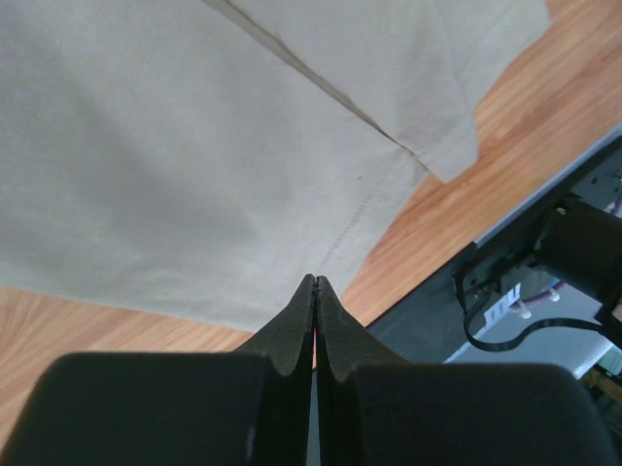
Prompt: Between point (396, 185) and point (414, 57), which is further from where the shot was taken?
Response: Point (396, 185)

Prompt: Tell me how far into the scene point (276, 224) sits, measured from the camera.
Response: Around 7.2 inches

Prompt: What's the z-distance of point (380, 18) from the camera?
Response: Around 6.2 inches

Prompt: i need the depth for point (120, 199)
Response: Around 5.5 inches

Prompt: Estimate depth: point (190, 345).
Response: Around 7.5 inches

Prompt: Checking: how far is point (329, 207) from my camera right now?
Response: Around 7.7 inches

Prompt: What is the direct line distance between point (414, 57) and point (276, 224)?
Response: Around 4.0 inches

